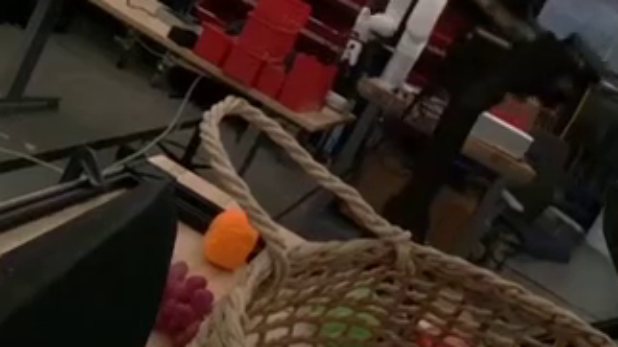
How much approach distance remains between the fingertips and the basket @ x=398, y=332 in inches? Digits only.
10.9

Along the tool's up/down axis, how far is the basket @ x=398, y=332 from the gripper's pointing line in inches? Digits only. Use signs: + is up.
-10.1

